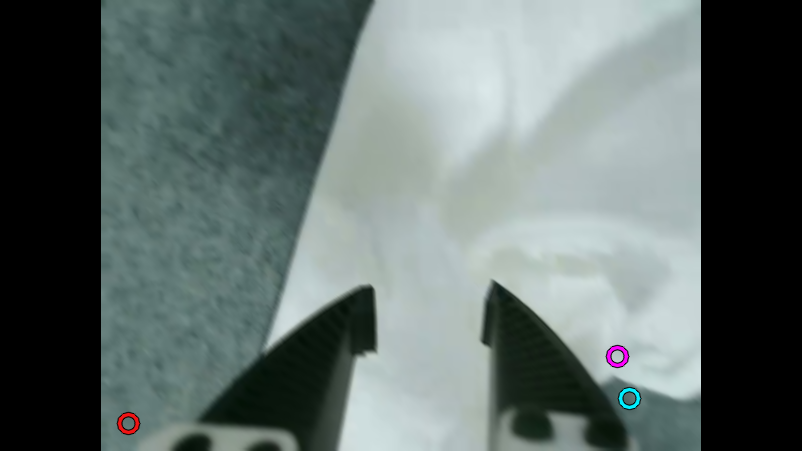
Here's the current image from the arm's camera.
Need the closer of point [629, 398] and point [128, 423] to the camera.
That's point [629, 398].
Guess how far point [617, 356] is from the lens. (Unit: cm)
I'd estimate 18.8 centimeters.
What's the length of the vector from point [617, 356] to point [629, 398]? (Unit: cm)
The distance is about 2.5 centimeters.
